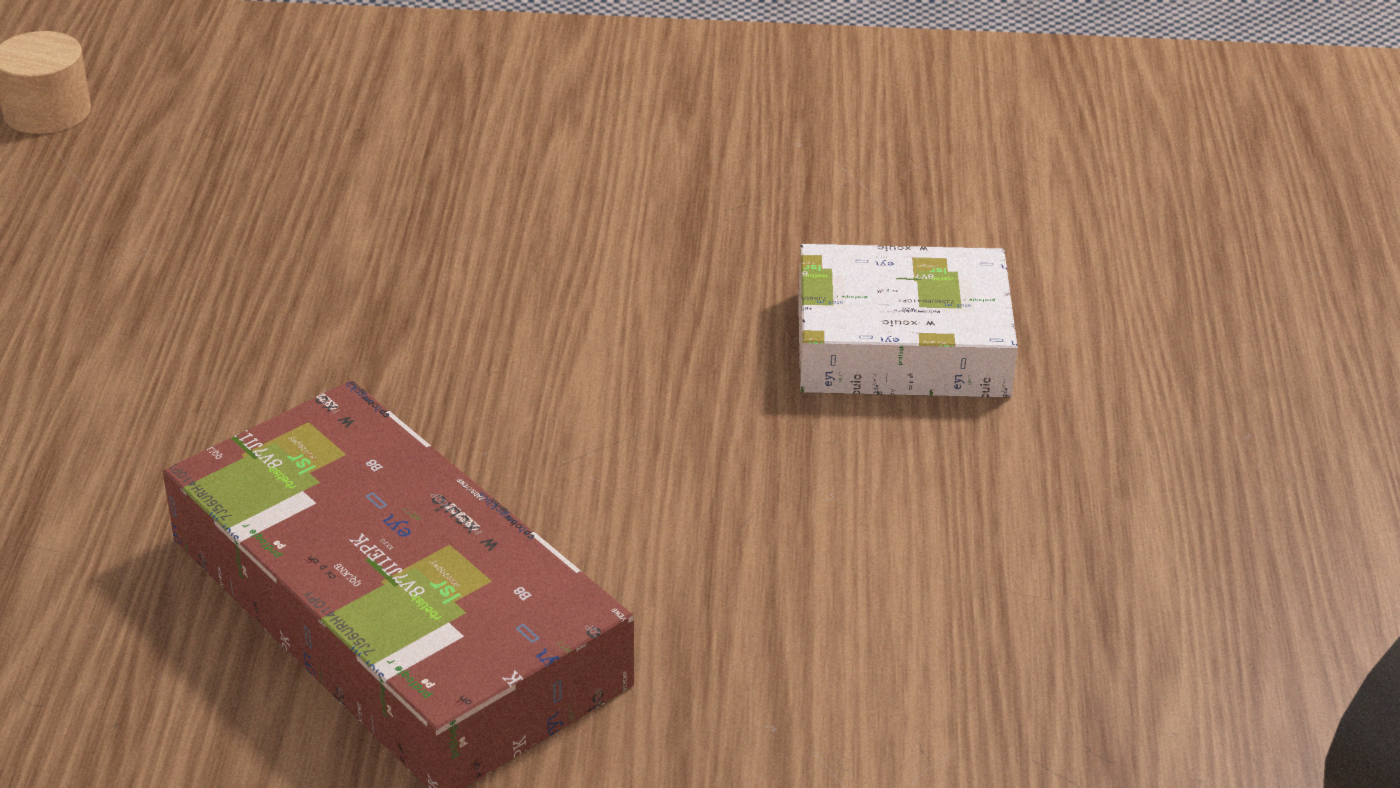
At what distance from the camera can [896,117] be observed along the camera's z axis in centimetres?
119.3

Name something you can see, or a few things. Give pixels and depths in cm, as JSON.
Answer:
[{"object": "box", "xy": [905, 321], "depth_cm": 101.5}]

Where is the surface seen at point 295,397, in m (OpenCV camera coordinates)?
(-0.171, 0.001, 1.014)

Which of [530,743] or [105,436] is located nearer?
[530,743]

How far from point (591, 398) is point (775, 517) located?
0.349ft

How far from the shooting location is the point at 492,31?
4.109 feet

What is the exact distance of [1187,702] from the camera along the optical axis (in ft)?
2.894

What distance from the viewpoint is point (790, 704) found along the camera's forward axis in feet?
2.882

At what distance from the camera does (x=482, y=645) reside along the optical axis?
2.779 ft

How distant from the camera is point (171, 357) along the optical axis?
1.034 m

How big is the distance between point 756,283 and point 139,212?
0.954ft

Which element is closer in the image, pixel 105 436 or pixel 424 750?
pixel 424 750

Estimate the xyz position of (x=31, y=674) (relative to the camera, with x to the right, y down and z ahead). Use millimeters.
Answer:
(-246, 103, 885)

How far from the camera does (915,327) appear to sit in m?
1.012

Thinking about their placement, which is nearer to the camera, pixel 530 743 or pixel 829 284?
pixel 530 743

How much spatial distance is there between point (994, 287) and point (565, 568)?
26.0 centimetres

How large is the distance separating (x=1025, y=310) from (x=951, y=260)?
0.148 feet

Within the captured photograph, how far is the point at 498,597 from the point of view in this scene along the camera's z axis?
0.866 m
